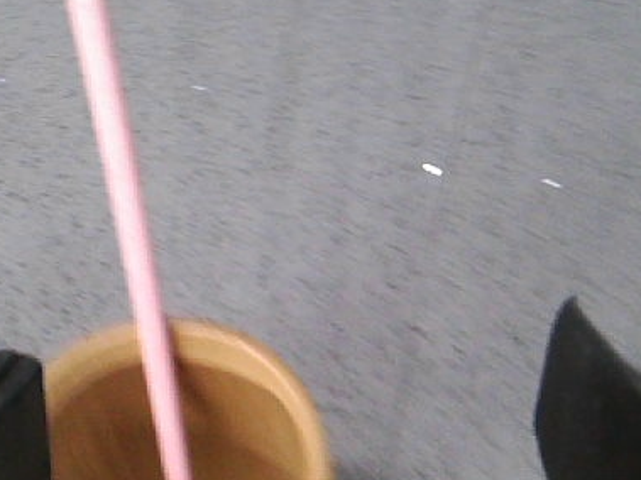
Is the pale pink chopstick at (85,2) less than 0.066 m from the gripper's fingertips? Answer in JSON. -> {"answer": false}
